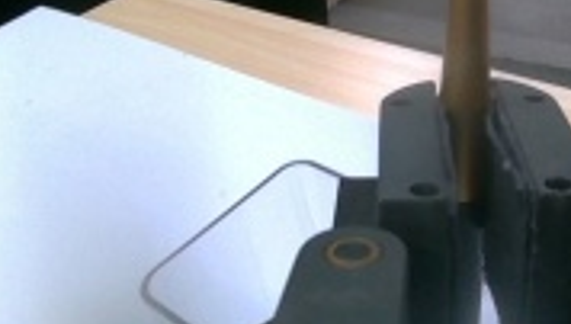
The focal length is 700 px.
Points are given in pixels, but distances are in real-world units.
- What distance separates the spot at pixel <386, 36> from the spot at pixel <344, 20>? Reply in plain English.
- approx 18 centimeters
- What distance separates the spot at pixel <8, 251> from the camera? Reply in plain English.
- Maybe 37 centimeters.
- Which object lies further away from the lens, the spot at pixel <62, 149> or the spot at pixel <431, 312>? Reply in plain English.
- It would be the spot at pixel <62, 149>.
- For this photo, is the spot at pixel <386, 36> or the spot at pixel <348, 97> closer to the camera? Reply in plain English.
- Should be the spot at pixel <348, 97>.
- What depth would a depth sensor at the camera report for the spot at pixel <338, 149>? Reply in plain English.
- Its depth is about 38 centimeters.
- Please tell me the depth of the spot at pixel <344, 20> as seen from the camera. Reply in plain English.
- Somewhere near 195 centimeters.
